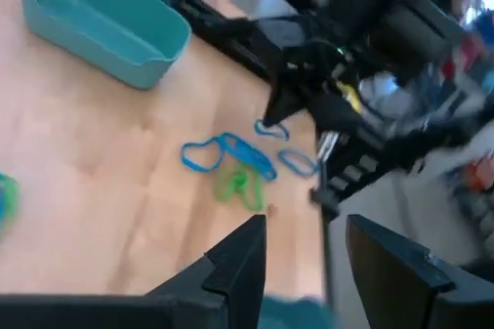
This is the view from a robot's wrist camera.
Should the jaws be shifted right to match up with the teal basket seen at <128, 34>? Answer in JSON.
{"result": false}
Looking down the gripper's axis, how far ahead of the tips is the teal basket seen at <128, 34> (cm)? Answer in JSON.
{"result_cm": 33.3}
